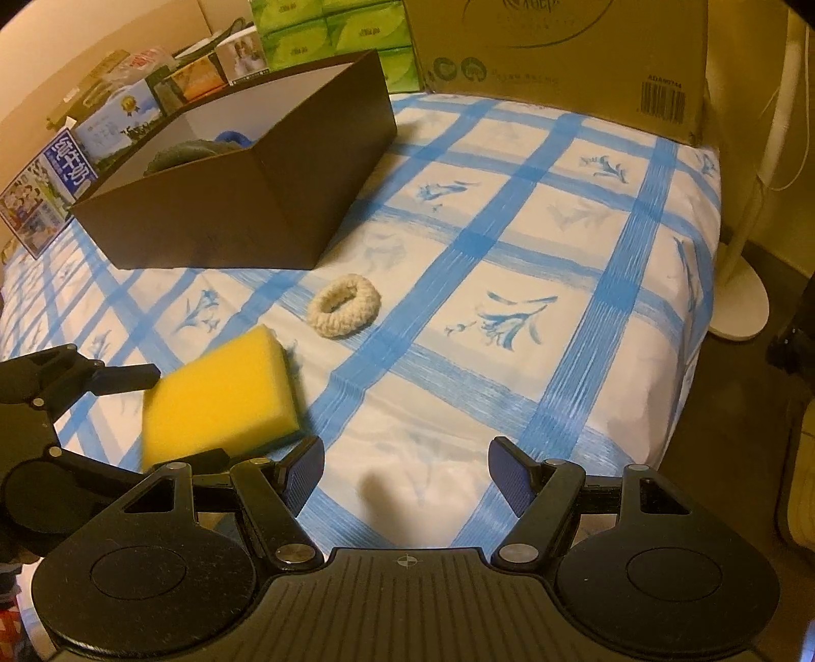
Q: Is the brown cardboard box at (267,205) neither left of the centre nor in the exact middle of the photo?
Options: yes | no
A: no
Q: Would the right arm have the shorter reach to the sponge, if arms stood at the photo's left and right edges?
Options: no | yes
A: no
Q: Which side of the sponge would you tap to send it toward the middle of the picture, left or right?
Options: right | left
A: left
